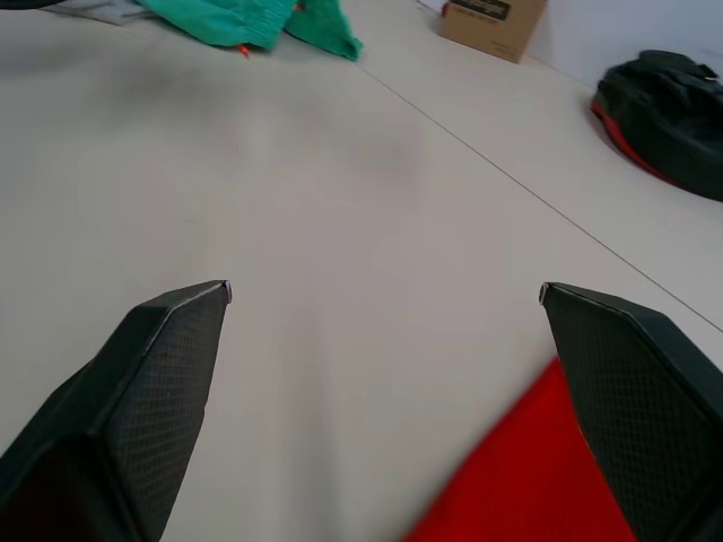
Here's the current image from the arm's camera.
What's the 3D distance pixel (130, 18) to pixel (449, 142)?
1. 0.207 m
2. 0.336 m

2. 0.336 m

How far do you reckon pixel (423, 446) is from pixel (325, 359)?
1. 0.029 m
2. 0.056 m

2. 0.056 m

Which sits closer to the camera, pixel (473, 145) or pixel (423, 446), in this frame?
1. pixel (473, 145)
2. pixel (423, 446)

2. pixel (423, 446)

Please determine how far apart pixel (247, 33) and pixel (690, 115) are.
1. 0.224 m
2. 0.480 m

2. 0.480 m

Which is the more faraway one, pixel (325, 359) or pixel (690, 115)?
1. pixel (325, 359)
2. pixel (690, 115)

2. pixel (690, 115)

